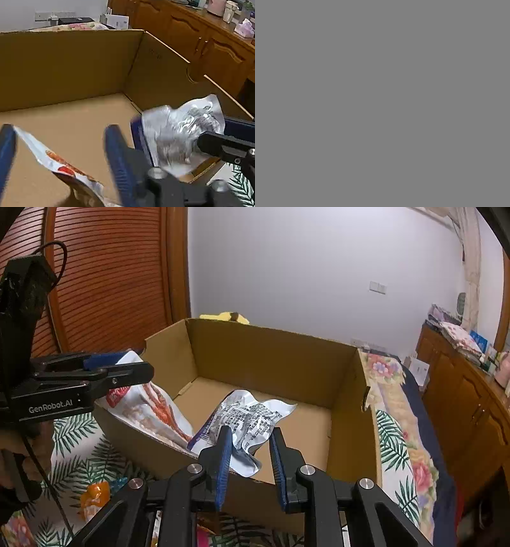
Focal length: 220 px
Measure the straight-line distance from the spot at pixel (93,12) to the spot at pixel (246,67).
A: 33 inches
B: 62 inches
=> B: 62 inches
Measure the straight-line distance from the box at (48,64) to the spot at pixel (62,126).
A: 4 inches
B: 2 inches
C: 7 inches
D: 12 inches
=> A: 4 inches
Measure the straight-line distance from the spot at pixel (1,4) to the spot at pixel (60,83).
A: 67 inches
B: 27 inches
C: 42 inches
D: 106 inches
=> A: 67 inches
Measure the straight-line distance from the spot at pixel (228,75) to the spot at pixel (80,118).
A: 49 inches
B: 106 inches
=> A: 49 inches
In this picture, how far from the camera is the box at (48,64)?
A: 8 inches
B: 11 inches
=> B: 11 inches
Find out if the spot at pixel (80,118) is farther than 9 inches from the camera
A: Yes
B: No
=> A: Yes
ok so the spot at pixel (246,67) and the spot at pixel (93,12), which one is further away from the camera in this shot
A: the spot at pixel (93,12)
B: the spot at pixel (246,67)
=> A: the spot at pixel (93,12)
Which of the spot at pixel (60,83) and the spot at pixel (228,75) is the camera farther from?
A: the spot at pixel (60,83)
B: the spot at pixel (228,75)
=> B: the spot at pixel (228,75)
